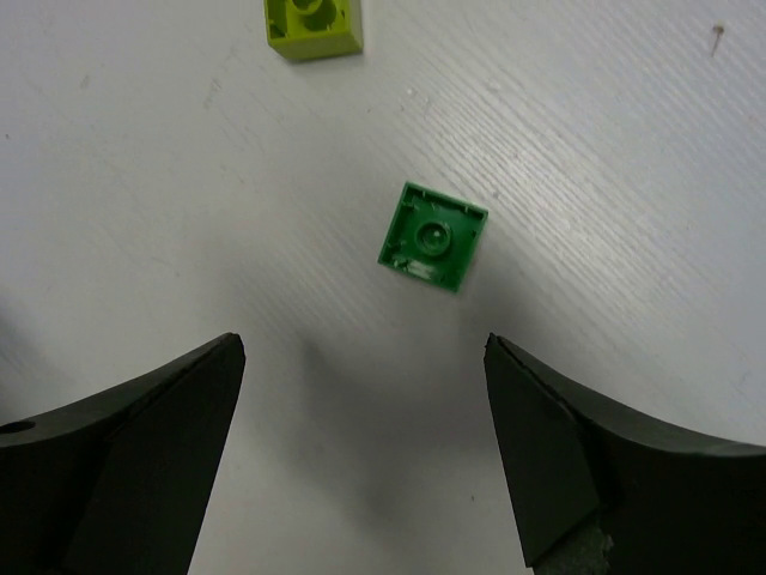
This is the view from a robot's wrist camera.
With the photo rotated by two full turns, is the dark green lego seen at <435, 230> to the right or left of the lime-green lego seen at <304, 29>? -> Right.
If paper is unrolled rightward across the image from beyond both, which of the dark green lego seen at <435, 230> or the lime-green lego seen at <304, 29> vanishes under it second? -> The dark green lego.
